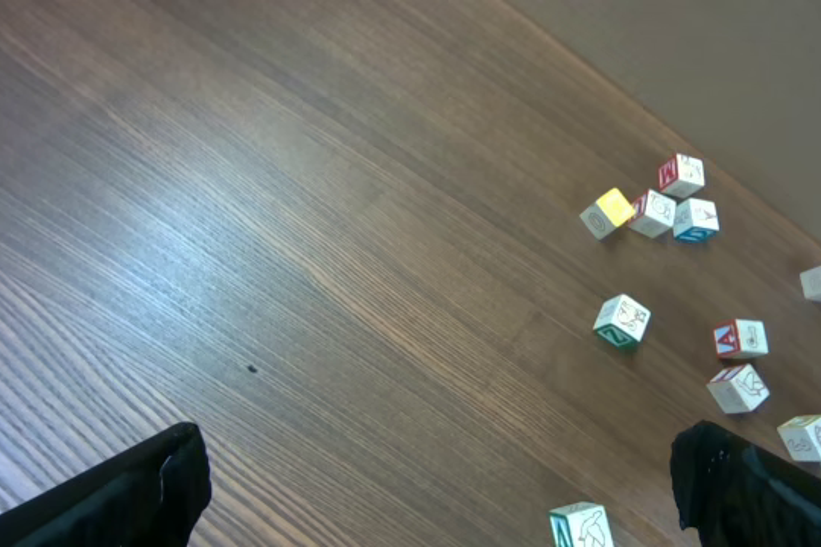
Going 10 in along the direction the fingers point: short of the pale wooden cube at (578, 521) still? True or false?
false
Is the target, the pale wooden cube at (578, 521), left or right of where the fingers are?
right
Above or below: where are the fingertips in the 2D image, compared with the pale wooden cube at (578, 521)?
above
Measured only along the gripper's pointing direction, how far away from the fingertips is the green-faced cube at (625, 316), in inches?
10.9
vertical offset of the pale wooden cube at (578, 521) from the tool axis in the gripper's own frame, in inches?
down: 9.0
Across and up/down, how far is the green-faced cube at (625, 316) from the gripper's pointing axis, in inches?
right: 5.7, down: 5.4
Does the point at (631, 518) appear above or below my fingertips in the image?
below
